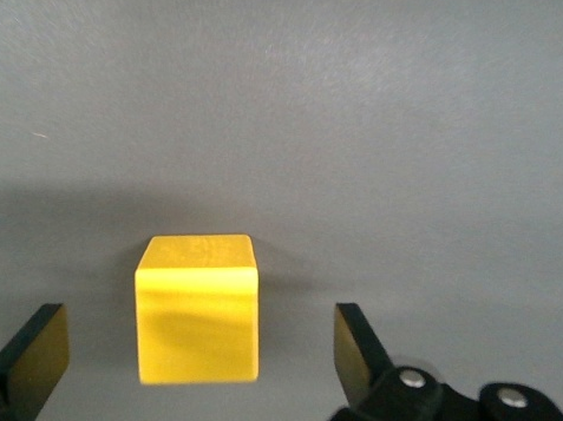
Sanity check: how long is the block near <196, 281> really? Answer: About 6.6 centimeters.
